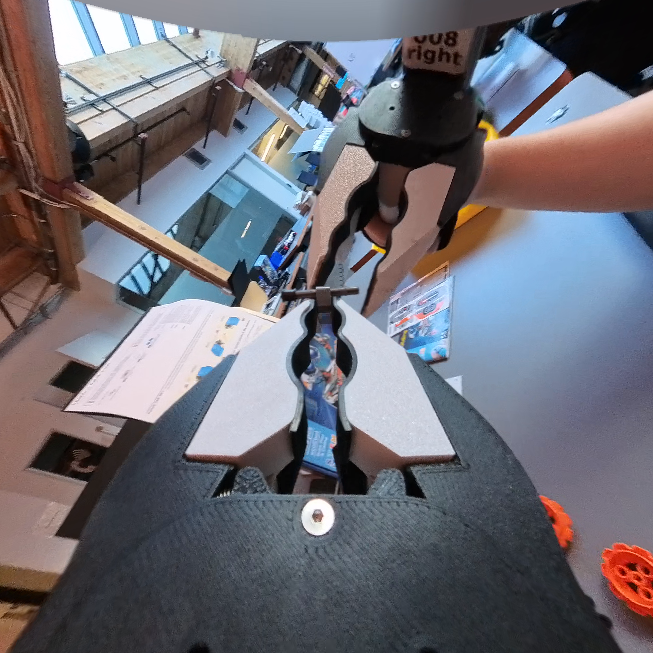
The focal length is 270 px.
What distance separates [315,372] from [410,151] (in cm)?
38.1

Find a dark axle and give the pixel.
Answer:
(300, 294)

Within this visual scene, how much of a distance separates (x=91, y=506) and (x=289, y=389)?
177.6 centimetres

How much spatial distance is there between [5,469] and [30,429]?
1.392 feet

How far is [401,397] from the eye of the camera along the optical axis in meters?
0.079

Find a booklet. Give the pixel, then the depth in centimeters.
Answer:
[420,318], 56.1 centimeters

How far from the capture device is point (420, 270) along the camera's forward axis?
0.651 metres

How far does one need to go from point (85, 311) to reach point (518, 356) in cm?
529.7

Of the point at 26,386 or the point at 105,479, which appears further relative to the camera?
the point at 26,386

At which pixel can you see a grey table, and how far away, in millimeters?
(547, 353), 328 millimeters

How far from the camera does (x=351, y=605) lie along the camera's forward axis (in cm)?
4.1

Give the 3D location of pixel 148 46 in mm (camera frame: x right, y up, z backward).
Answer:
(-2841, 4478, -4381)

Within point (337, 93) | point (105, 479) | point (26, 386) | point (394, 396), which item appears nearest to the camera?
point (394, 396)

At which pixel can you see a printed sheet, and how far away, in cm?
(169, 356), 54.3 cm

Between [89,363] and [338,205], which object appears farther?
[89,363]

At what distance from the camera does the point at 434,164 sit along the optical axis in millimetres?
161

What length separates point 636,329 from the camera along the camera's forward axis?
0.271 metres

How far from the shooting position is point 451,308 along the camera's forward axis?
1.641 ft

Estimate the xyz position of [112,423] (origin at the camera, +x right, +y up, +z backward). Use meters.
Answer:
(-2.752, -1.246, -3.527)

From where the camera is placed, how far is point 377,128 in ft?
0.554

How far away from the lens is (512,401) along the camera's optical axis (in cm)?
33.5
